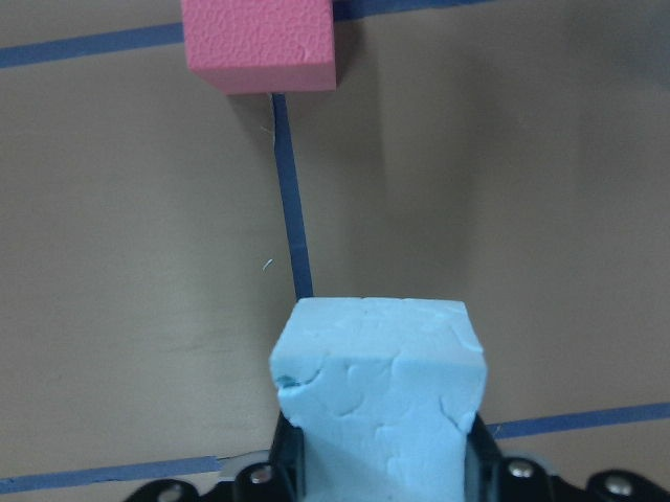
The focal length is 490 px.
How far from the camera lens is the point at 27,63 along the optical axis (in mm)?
257

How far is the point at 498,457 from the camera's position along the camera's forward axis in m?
0.118

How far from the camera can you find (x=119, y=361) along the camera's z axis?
0.965ft

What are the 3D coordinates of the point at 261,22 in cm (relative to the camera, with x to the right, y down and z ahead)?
(-3.3, -9.0, 19.4)

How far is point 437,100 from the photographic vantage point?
25.5cm

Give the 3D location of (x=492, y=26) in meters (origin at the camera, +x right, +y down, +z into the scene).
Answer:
(0.075, -0.113, 0.247)

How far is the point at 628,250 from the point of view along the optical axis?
0.893 ft

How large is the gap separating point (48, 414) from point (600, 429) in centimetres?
34.1

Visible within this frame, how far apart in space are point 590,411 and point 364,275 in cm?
16.3

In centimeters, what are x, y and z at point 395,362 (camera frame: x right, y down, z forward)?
(1.4, 3.0, 13.1)

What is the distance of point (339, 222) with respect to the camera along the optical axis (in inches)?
10.66

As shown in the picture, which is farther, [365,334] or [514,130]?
[514,130]

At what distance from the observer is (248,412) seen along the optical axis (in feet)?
1.002

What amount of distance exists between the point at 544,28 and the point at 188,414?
298 millimetres

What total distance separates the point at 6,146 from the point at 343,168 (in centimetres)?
18.6

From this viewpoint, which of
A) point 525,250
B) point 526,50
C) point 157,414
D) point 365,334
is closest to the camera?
point 365,334

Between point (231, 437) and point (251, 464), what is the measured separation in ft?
0.704

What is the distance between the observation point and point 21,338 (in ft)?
0.964

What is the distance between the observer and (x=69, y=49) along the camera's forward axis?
0.833ft

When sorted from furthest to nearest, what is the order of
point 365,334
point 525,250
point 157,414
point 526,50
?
point 157,414 → point 525,250 → point 526,50 → point 365,334

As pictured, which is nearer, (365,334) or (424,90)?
(365,334)

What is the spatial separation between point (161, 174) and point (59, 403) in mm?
161

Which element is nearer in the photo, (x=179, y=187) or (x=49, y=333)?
(x=179, y=187)
